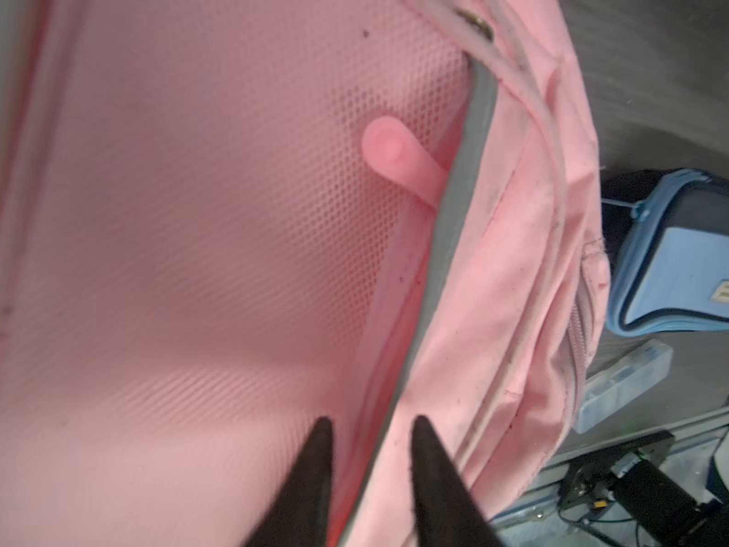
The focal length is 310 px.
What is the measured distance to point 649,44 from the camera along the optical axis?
18.0 cm

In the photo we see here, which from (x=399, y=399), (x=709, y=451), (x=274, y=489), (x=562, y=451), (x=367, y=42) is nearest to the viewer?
(x=367, y=42)

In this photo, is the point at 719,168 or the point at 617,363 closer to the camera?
the point at 719,168

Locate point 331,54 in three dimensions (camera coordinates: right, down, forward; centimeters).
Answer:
(-0.7, -4.7, 6.8)

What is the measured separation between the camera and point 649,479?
1.152 feet

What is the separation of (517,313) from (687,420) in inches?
21.40

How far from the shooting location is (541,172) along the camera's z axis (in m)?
0.098

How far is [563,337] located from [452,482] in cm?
10.3

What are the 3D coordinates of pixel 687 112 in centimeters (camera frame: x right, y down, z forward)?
(23.5, -10.9, 21.2)

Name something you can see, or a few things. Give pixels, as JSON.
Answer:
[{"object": "grey strip", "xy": [456, 212]}]

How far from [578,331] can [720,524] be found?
1.122 feet

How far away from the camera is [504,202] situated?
9.4 centimetres

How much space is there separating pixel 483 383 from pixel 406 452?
3.9cm

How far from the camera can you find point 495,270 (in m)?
0.107

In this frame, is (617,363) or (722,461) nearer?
(617,363)

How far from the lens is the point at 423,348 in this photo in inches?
3.82

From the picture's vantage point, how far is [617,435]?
370 millimetres

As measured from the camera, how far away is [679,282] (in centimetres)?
21.7
